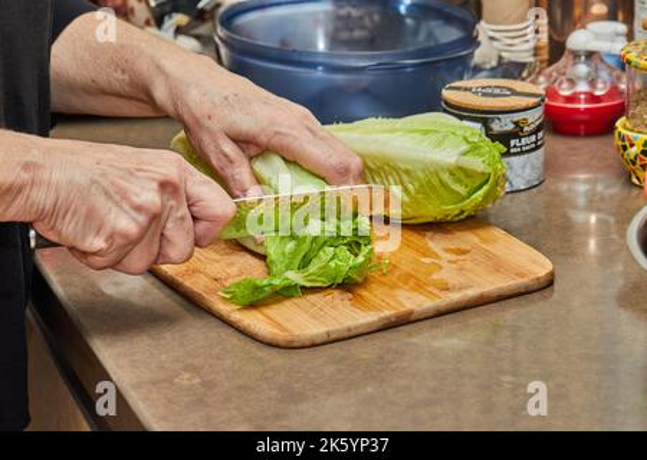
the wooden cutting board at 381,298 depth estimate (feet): 5.2
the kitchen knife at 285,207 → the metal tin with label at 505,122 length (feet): 0.8
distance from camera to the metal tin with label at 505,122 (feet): 5.8
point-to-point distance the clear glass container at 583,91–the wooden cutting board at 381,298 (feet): 1.5
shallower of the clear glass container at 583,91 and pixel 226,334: pixel 226,334
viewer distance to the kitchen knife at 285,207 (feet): 5.5
